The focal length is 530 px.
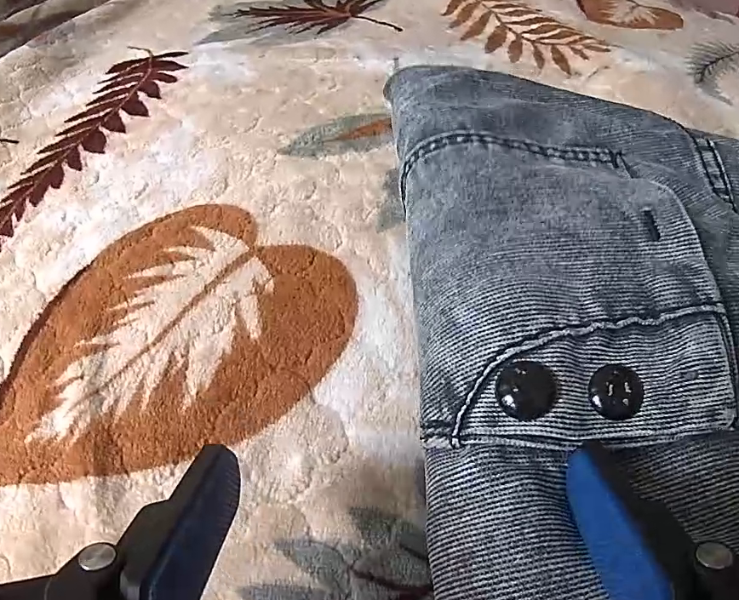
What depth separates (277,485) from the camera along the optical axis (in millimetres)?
142

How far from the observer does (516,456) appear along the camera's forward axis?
0.112 m

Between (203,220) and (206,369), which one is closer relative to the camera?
(206,369)

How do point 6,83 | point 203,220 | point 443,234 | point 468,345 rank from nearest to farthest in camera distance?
point 468,345 < point 443,234 < point 203,220 < point 6,83

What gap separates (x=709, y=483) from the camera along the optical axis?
0.347 ft

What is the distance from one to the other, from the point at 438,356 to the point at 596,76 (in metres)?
0.261

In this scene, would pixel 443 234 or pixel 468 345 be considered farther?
pixel 443 234

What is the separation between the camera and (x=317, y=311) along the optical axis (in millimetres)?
183

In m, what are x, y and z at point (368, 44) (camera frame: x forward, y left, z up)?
(0.320, 0.002, 0.170)

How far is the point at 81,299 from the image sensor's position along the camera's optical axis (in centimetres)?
18.2

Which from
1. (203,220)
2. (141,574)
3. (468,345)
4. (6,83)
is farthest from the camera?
(6,83)

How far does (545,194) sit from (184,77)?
0.807 feet

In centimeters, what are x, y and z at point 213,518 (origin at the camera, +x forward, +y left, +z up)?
(9.4, 3.1, -4.3)

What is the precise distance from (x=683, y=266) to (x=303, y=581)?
0.137 m

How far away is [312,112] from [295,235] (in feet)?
0.310

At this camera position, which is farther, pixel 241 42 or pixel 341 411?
pixel 241 42

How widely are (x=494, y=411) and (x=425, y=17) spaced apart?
0.347 m

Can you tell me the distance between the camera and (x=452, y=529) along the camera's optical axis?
0.109m

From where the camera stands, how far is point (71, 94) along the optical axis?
28.4cm

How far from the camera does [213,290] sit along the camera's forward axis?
0.187 meters

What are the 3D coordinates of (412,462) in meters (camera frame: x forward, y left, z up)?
(0.148, -0.012, -0.048)

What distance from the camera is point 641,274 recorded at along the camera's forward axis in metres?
0.129

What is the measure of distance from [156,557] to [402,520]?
81mm
